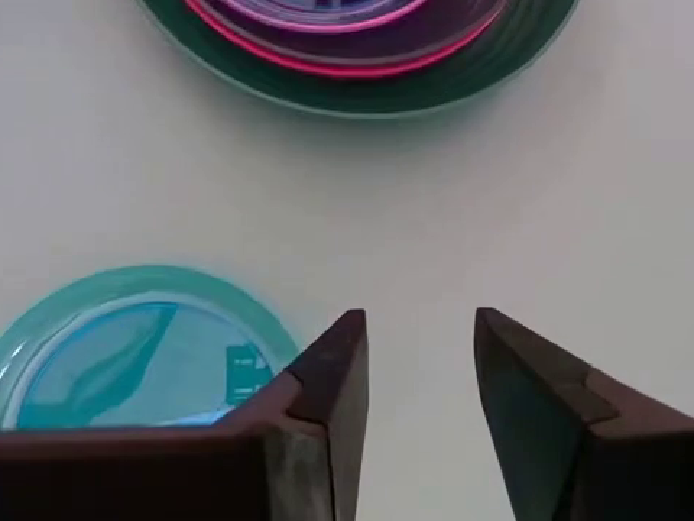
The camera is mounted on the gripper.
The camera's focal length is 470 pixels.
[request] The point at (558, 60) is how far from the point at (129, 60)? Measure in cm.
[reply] 24.8 centimeters.
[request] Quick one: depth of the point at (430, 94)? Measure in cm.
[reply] 23.9 centimeters.
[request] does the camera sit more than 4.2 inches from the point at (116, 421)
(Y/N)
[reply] Y.
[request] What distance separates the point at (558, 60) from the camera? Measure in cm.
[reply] 27.9 centimeters.
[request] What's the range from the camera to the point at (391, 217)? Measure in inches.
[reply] 10.2 inches.
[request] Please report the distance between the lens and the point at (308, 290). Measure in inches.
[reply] 9.8 inches.
